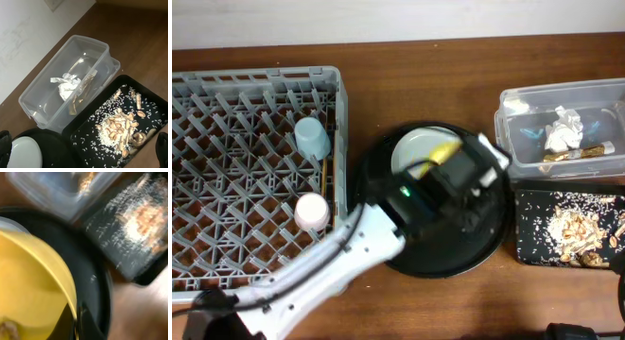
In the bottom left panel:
Is pixel (136, 209) further back in the scene than pixel (83, 310)? True or false? True
Is pixel (118, 203) further back in the scene than pixel (74, 266)? True or false? True
Is pixel (11, 206) further back in the scene than pixel (118, 229)? True or false? False
what depth is pixel (92, 284) at
Tell me briefly. The camera is 0.304 m from pixel (92, 284).
Could you work out the distance between pixel (74, 266) and pixel (92, 284)? Tell me briefly. Roughly 0.050 m.
